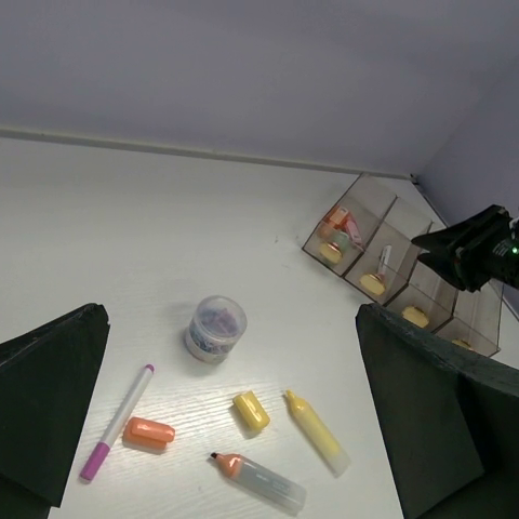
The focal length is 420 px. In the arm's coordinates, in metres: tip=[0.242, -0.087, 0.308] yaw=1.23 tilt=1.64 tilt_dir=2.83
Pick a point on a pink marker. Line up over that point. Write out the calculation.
Pink marker: at (91, 467)
Going straight down, the gripper lands at: (114, 513)
Error right in the image ≈ -0.028 m
Error up in the image ≈ 0.031 m
Image right, in the arm's axes = (cos(yaw), sin(yaw)) = (cos(1.23), sin(1.23)) = (0.334, 0.942)
Image up, in the arm's axes = (-sin(yaw), cos(yaw)) = (-0.942, 0.334)
Move = error right * image right + error up * image up = -0.028 * (0.334, 0.942) + 0.031 * (-0.942, 0.334) = (-0.039, -0.016) m
Target = tip + move = (0.242, -0.087) + (-0.039, -0.016) = (0.203, -0.103) m
Length of the move = sqrt((-0.039)^2 + (-0.016)^2) = 0.042 m
Lined up already (within 0.02 m)? 0.042 >= 0.02, so no
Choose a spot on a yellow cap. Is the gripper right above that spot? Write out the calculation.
Yellow cap: at (248, 404)
Going straight down, the gripper lands at: (114, 513)
Error right in the image ≈ 0.116 m
Error up in the image ≈ 0.111 m
Image right, in the arm's axes = (cos(yaw), sin(yaw)) = (cos(1.23), sin(1.23)) = (0.334, 0.942)
Image up, in the arm's axes = (-sin(yaw), cos(yaw)) = (-0.942, 0.334)
Move = error right * image right + error up * image up = 0.116 * (0.334, 0.942) + 0.111 * (-0.942, 0.334) = (-0.066, 0.146) m
Target = tip + move = (0.242, -0.087) + (-0.066, 0.146) = (0.176, 0.059) m
Length of the move = sqrt((-0.066)^2 + 0.146^2) = 0.160 m
Lined up (within 0.02 m)? 0.160 >= 0.02, so no
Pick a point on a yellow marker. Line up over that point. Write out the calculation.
Yellow marker: at (305, 416)
Going straight down, the gripper lands at: (114, 513)
Error right in the image ≈ 0.186 m
Error up in the image ≈ 0.110 m
Image right, in the arm's axes = (cos(yaw), sin(yaw)) = (cos(1.23), sin(1.23)) = (0.334, 0.942)
Image up, in the arm's axes = (-sin(yaw), cos(yaw)) = (-0.942, 0.334)
Move = error right * image right + error up * image up = 0.186 * (0.334, 0.942) + 0.110 * (-0.942, 0.334) = (-0.041, 0.212) m
Target = tip + move = (0.242, -0.087) + (-0.041, 0.212) = (0.201, 0.125) m
Length of the move = sqrt((-0.041)^2 + 0.212^2) = 0.216 m
Lined up already (within 0.02 m)? 0.216 >= 0.02, so no
